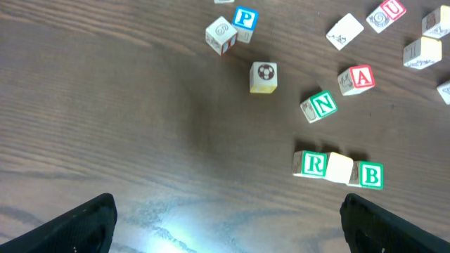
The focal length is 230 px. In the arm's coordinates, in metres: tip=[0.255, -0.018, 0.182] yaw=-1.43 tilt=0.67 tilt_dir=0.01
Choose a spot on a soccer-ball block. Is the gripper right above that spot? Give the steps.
Soccer-ball block: pixel (263, 70)
Where the gripper would land: (209, 186)
Gap right in the image: about 0.062 m
Gap up in the image: about 0.142 m
Image right, in the arm's axes = (cos(yaw), sin(yaw)) = (cos(-1.43), sin(-1.43)) = (0.140, -0.990)
Image up, in the arm's axes = (-sin(yaw), cos(yaw)) = (0.990, 0.140)
Move = gap right * image right + gap up * image up = 0.062 * (0.140, -0.990) + 0.142 * (0.990, 0.140) = (0.149, -0.041) m
Target = tip + move = (0.255, -0.018) + (0.149, -0.041) = (0.404, -0.059) m
Distance to move = sqrt(0.149^2 + (-0.041)^2) = 0.155 m
Lined up (within 0.02 m)? 0.155 >= 0.02, so no
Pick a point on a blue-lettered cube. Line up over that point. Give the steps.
Blue-lettered cube: pixel (246, 15)
Where the gripper would land: (209, 186)
Gap right in the image: about 0.042 m
Gap up in the image: about 0.218 m
Image right, in the arm's axes = (cos(yaw), sin(yaw)) = (cos(-1.43), sin(-1.43)) = (0.140, -0.990)
Image up, in the arm's axes = (-sin(yaw), cos(yaw)) = (0.990, 0.140)
Move = gap right * image right + gap up * image up = 0.042 * (0.140, -0.990) + 0.218 * (0.990, 0.140) = (0.222, -0.011) m
Target = tip + move = (0.255, -0.018) + (0.222, -0.011) = (0.477, -0.029) m
Distance to move = sqrt(0.222^2 + (-0.011)^2) = 0.222 m
Lined up to begin with (within 0.02 m)? 0.222 >= 0.02, so no
